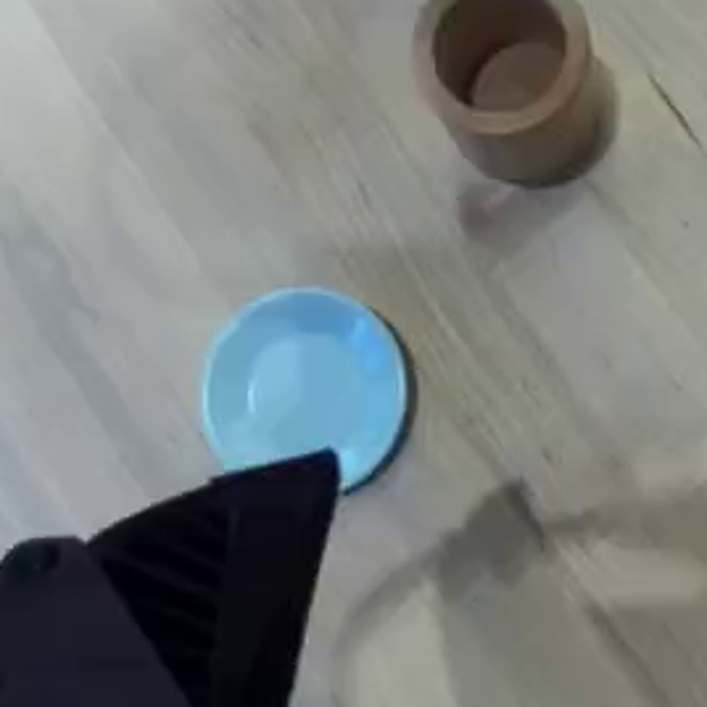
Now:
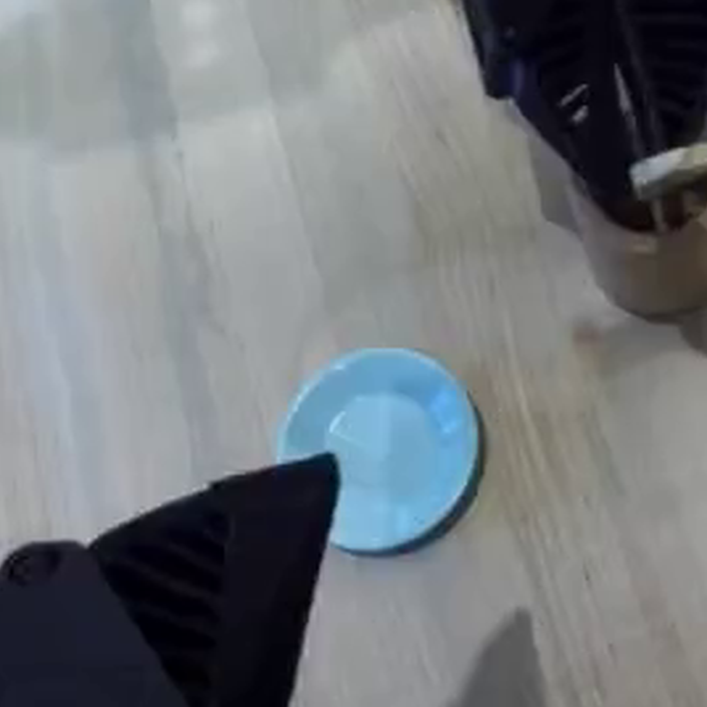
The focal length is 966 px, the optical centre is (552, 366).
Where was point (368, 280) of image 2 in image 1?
[233, 221]
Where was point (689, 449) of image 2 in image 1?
[609, 306]
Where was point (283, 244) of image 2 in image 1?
[130, 205]
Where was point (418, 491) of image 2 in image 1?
[359, 428]
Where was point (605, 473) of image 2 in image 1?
[534, 352]
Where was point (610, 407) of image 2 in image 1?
[521, 285]
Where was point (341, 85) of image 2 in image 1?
[128, 9]
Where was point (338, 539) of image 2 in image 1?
hidden
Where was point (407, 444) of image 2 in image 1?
[332, 379]
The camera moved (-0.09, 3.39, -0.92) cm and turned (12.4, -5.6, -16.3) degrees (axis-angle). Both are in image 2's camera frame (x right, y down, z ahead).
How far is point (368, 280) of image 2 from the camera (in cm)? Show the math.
Same point in image 1: (233, 221)
Lens distortion: small
Corrected for the turn = (233, 221) rotated by (-12.4, 5.6, 16.3) degrees = (360, 363)
Disparity in y = 363 - 280 = 83 px
Pixels from centre = 363 - 366 = -3 px
Depth = (focal length × move down - pixels from centre × move ahead) / disparity = (966 × 3.39 - (-3) × (-0.92)) / 83 = (3274.74 - 2.76) / 83 = 3271.98 / 83 = 39.4 cm
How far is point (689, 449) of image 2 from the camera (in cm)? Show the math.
Same point in image 1: (609, 306)
Lens distortion: small
Corrected for the turn = (609, 306) rotated by (-12.4, 5.6, 16.3) degrees = (690, 547)
Disparity in y = 547 - 449 = 98 px
Pixels from centre = 547 - 366 = 181 px
Depth = (focal length × move down - pixels from centre × move ahead) / disparity = (966 × 3.39 - 181 × (-0.92)) / 98 = (3274.74 - (-166.52)) / 98 = 3441.26 / 98 = 35.1 cm
